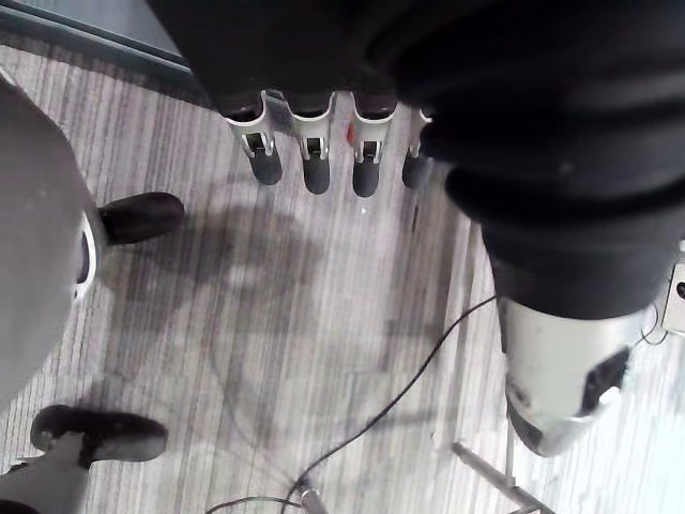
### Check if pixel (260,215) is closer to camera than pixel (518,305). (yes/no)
no

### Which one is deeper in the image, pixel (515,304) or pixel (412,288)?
pixel (412,288)

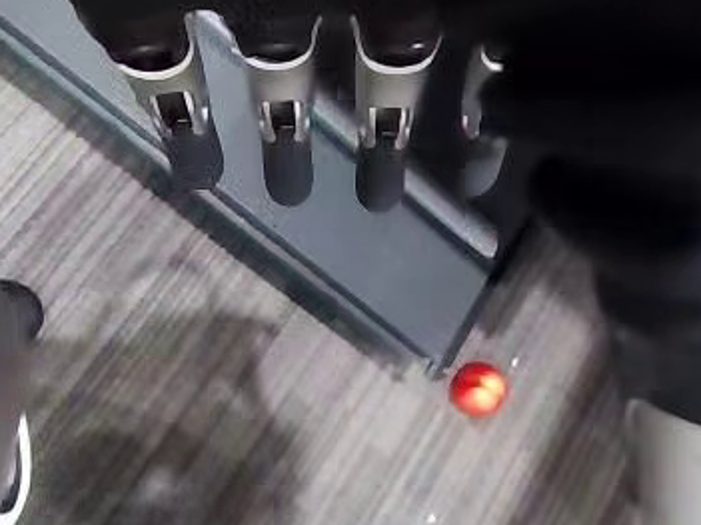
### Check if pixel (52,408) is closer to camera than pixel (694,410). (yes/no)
no

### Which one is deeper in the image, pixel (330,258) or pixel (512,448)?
pixel (512,448)

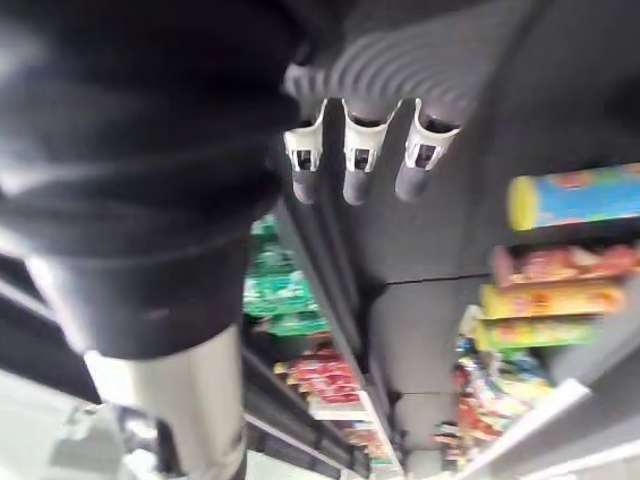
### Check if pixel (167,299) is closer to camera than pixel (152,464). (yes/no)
yes

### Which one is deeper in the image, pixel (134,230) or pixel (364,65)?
pixel (364,65)

